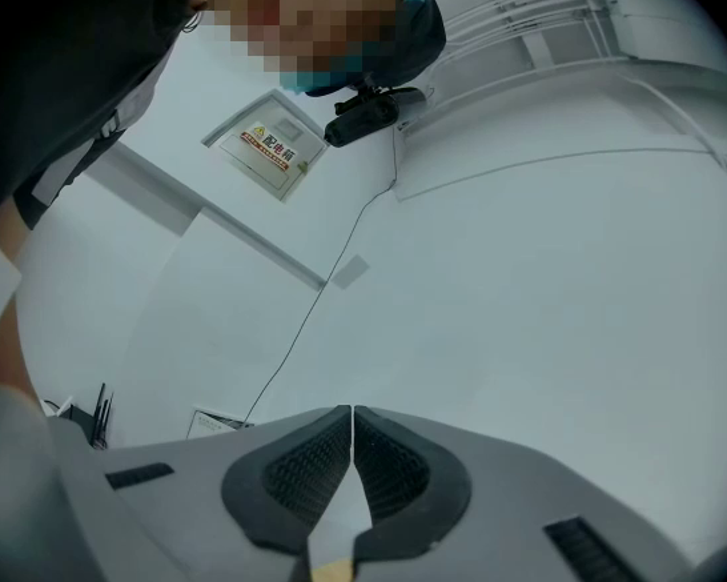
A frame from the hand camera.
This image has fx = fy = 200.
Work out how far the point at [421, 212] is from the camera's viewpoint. 39.3 inches.
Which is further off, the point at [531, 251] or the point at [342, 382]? The point at [342, 382].
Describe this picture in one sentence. A gripper with black fingertips is in front of a mostly bare white wall, with a person whose face is pixelated partly visible at the top.
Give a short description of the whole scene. A wide-angle, tilted view shows a white-walled room, with a gripper's pale body and black fingertips along the bottom edge. A person with a pixelated face and dark clothing is partly in view at the top and left, and a panel with a warning label and Chinese writing is set into the wall. A thin dark cable runs down the wall, and white pipes or rails show at the upper right.
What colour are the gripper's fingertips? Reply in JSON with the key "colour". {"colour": "black"}
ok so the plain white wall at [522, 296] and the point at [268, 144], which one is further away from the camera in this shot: The point at [268, 144].
